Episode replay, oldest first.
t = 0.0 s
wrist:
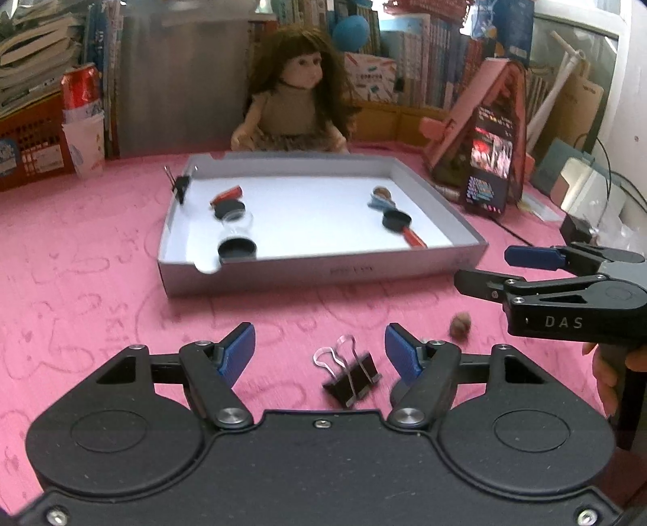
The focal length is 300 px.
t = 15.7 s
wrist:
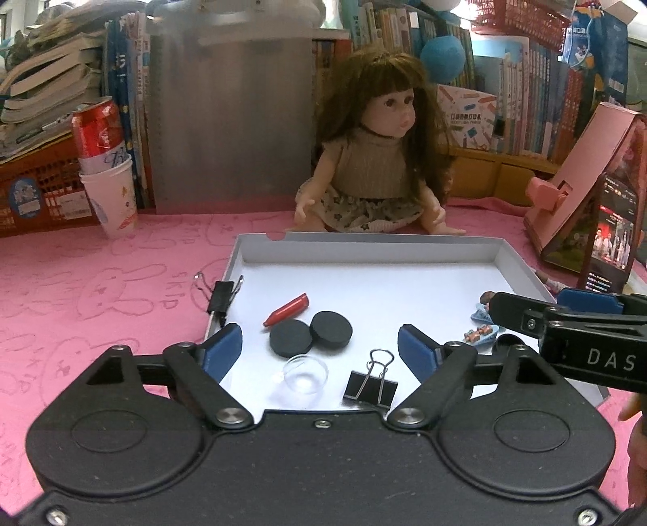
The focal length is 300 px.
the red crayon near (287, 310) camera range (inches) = 9.4
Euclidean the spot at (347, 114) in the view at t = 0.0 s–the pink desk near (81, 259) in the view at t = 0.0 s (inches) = 18.1
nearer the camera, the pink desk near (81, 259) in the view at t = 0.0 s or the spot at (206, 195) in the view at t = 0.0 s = pink desk near (81, 259) in the view at t = 0.0 s
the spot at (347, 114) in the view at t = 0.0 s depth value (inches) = 19.2
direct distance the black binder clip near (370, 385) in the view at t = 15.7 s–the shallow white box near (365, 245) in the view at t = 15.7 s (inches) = 6.1
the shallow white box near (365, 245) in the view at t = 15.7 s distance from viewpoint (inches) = 12.0
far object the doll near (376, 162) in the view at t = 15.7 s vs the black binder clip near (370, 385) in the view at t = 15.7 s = doll
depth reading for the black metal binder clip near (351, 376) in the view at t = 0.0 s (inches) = 6.7
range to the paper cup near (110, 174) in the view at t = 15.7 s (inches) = 11.4
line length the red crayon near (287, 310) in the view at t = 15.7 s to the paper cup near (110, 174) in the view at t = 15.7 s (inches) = 10.8
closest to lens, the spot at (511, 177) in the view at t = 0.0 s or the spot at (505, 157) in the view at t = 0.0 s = spot at (505, 157) in the view at t = 0.0 s
